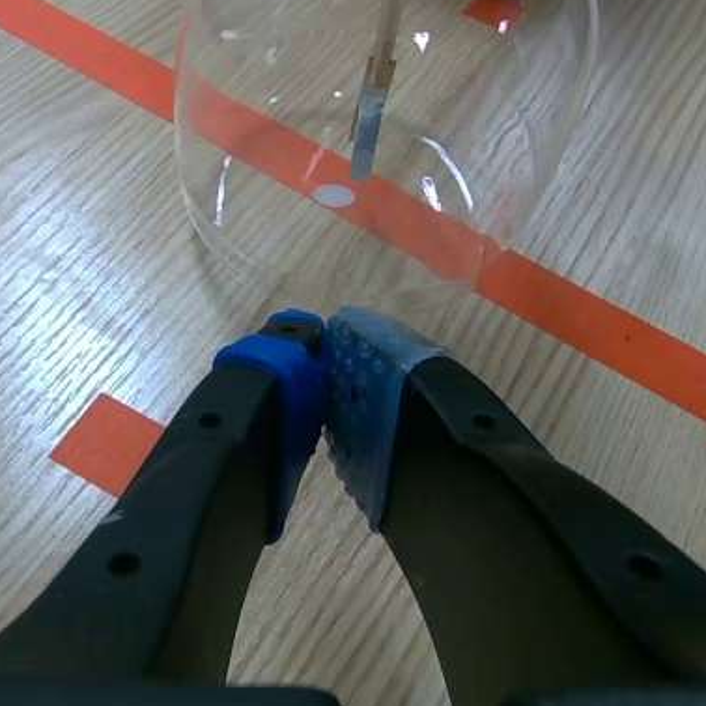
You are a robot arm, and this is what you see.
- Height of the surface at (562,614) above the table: 0.081m
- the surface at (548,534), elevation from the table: 0.084m
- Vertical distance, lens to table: 0.163m
